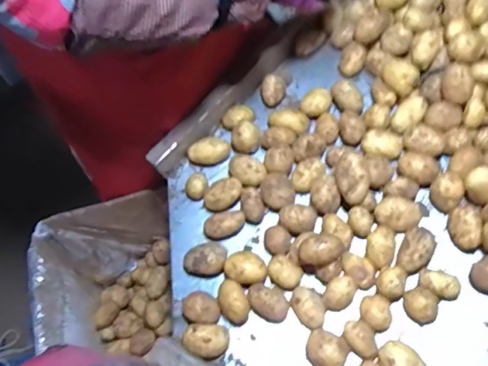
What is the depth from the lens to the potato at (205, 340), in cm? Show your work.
Edge pixels: (180, 340), (229, 340)
Physical span across the view ~ 6.1 cm
Span in pixels = 229 - 180 = 49 px
Focal length ~ 460 px
Distance = focal length * physical span / span in pixels = 460 * 6.1 / 49 = 57.3 cm
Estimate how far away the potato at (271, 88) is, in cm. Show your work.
Edge pixels: (273, 73), (273, 107)
Physical span across the view ~ 5.5 cm
Span in pixels = 107 - 73 = 34 px
Distance = focal length * physical span / span in pixels = 460 * 5.5 / 34 = 74.4 cm
